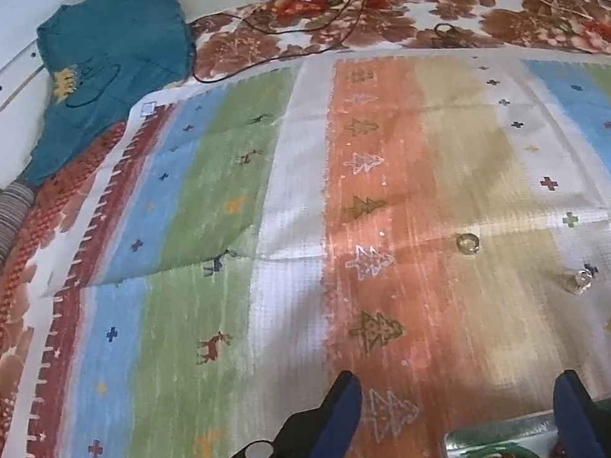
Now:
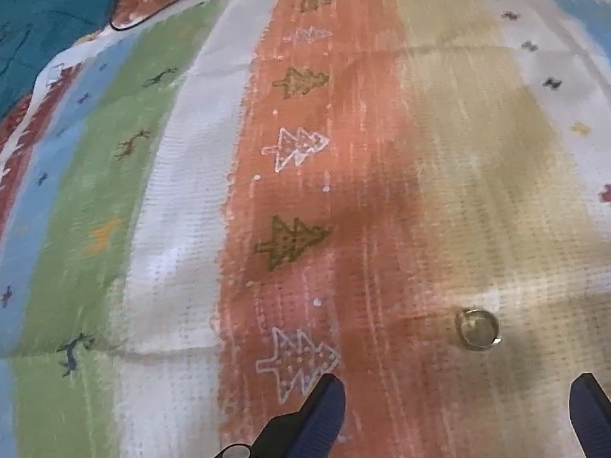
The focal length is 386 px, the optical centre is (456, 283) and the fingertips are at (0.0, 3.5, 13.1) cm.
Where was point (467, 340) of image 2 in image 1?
[462, 250]
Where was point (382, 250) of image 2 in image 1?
[416, 209]
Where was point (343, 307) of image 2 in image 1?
[396, 236]
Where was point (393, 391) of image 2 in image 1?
[422, 273]
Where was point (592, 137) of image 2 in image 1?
[539, 153]
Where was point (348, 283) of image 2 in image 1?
[398, 224]
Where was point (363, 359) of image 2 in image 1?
[406, 259]
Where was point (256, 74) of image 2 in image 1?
[332, 122]
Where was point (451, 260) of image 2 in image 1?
[454, 213]
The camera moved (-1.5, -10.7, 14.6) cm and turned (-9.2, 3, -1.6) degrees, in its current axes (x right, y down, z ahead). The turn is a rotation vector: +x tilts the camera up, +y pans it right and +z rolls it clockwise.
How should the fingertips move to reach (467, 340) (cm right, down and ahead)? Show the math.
Match in image 1: (462, 250)
Lens distortion: small
Without the rotation = (462, 250) rotated by (9.2, -3, 1.6) degrees = (443, 186)
Parallax in y = 186 - 340 = -154 px
Pixels from centre = 186 - 283 = -97 px
Depth = (focal length * move down - pixels from centre * move ahead) / parallax = (386 * (-10.7) - (-97) * 14.6) / (-154) = (-4130.2 - (-1416.2)) / (-154) = -2714 / (-154) = 17.6 cm
Right of the camera = (x - centre x) * depth / focal length = (467 - 456) * 17.6 / 386 = 0.5 cm
Down from the camera = (y - centre y) * depth / focal length = (340 - 283) * 17.6 / 386 = 2.6 cm
From the fingertips = (right, down, depth) - fingertips = (0.5, 2.6, 17.6) - (0.0, 3.5, 13.1) = (0.5, -0.9, 4.5) cm
Is that point where the fingertips would close? no
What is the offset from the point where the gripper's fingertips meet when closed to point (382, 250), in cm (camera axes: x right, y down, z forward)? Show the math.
Match in image 1: (416, 209)
Lens distortion: small
Without the rotation = (416, 209) rotated by (9.2, -3, 1.6) degrees = (396, 140)
Parallax in y = 140 - 250 = -110 px
Pixels from centre = 140 - 283 = -143 px
Depth = (focal length * move down - pixels from centre * move ahead) / parallax = (386 * (-10.7) - (-143) * 14.6) / (-110) = (-4130.2 - (-2087.8)) / (-110) = -2042.4 / (-110) = 18.6 cm
Right of the camera = (x - centre x) * depth / focal length = (382 - 456) * 18.6 / 386 = -3.6 cm
Down from the camera = (y - centre y) * depth / focal length = (250 - 283) * 18.6 / 386 = -1.6 cm
From the fingertips = (right, down, depth) - fingertips = (-3.6, -1.6, 18.6) - (0.0, 3.5, 13.1) = (-3.6, -5.1, 5.5) cm
Is that point where the fingertips would close? no
